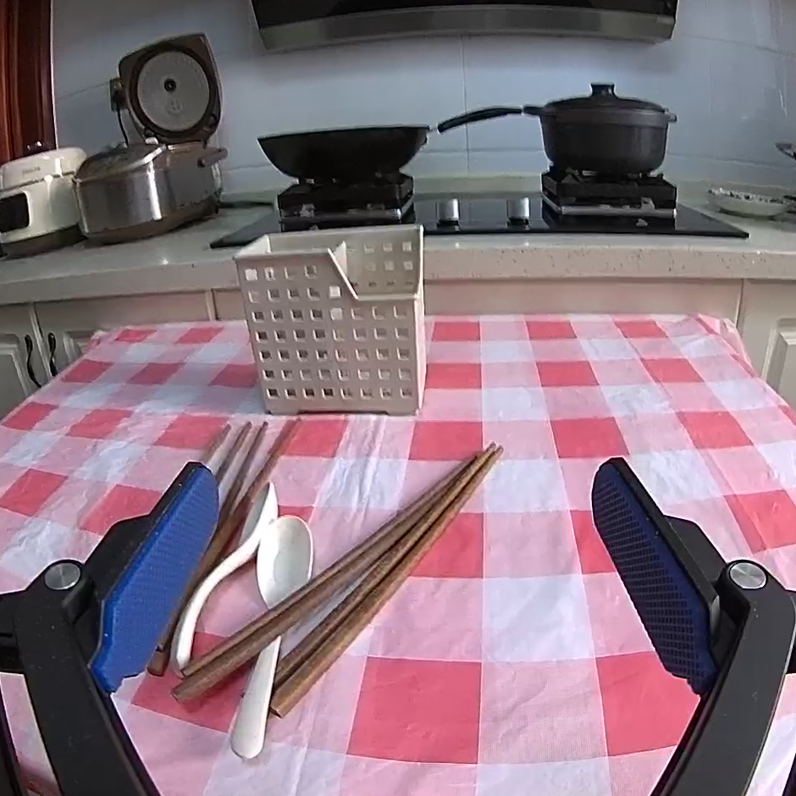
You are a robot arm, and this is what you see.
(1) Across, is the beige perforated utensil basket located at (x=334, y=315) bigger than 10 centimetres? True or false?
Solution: true
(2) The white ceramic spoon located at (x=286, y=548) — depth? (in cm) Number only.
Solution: 28.3
